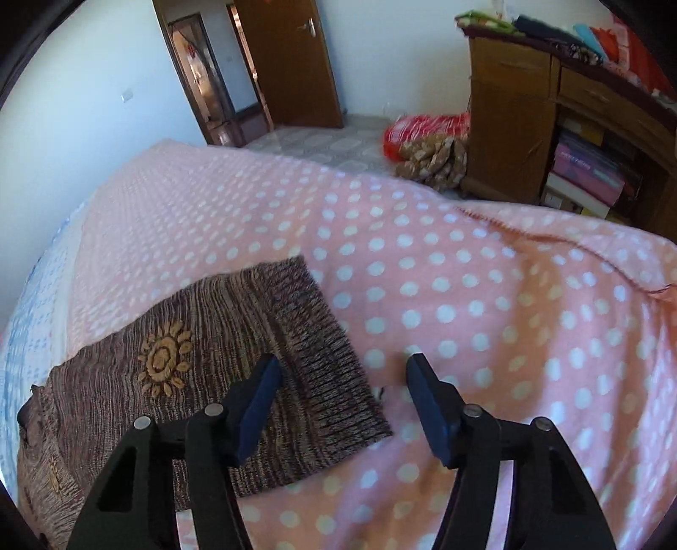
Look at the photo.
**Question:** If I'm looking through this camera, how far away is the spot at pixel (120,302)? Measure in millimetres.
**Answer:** 197

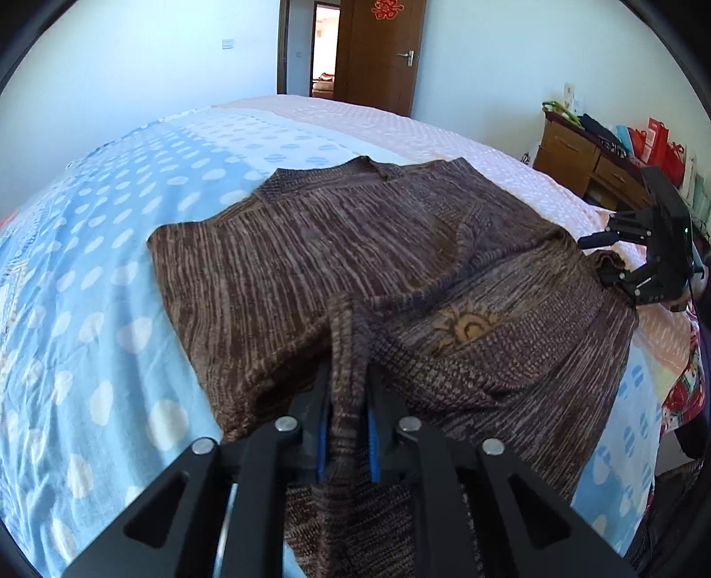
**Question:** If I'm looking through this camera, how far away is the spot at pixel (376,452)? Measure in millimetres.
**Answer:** 66

